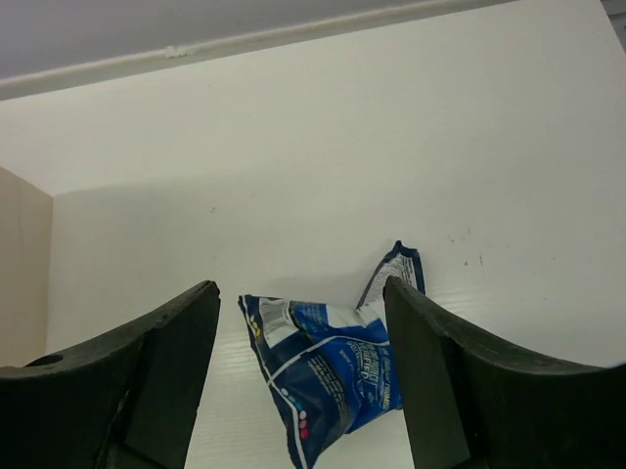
The point at (236, 397) closer than the small blue packet near (328, 376)?
Nope

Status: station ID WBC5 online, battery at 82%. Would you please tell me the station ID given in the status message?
WBC5

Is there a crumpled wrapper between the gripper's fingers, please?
Yes, there is.

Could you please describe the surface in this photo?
It is a plain, flat, white surface with a few small marks on it.

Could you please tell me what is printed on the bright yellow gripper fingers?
The gripper fingers are black, not yellow, and no print is visible on them.

